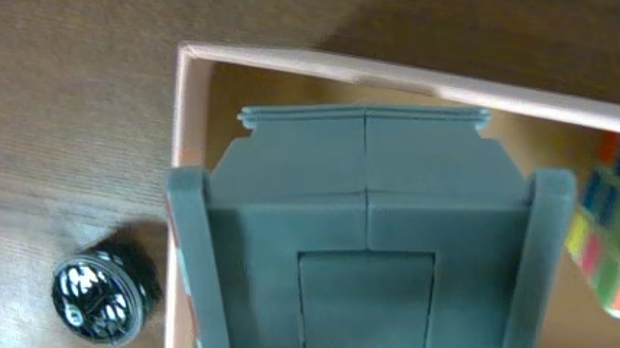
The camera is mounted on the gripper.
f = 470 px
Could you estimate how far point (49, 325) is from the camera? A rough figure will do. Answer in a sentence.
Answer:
The estimated depth of point (49, 325) from the camera is 29 centimetres.
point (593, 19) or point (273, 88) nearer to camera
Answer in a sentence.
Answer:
From the camera's viewpoint, the closer of point (593, 19) and point (273, 88) is point (593, 19).
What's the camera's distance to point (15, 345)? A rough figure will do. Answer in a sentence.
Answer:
Point (15, 345) lies at roughly 30 centimetres from the camera.
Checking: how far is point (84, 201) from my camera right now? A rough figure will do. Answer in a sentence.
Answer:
Along the camera's viewing axis, point (84, 201) is 26 centimetres out.
